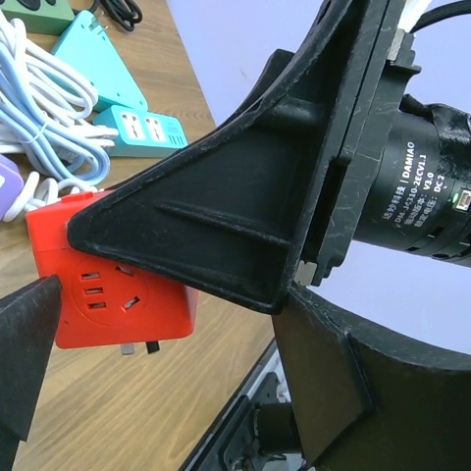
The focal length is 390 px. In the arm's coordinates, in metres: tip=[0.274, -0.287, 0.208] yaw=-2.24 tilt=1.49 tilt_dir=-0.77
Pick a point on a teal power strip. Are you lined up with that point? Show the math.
Teal power strip: pixel (142, 129)
Spot straight below the gripper: (164, 282)
Error right in the picture: about 0.121 m (measured parallel to the ground, though from here the point appears left of the landing spot)
Error up in the picture: about 0.298 m
Picture right, in the arm's axes = (cos(yaw), sin(yaw)) = (cos(-2.24), sin(-2.24)) = (-0.620, -0.784)
Picture up, in the arm's axes = (-sin(yaw), cos(yaw)) = (0.784, -0.620)
Move = error right * picture right + error up * picture up = 0.121 * (-0.620, -0.784) + 0.298 * (0.784, -0.620) = (0.159, -0.280) m
Goal = tip + move = (0.274, -0.287) + (0.159, -0.280) = (0.433, -0.567) m
Length of the move = sqrt(0.159^2 + (-0.280)^2) = 0.322 m
Lined up (within 0.02 m)? 0.322 >= 0.02, so no
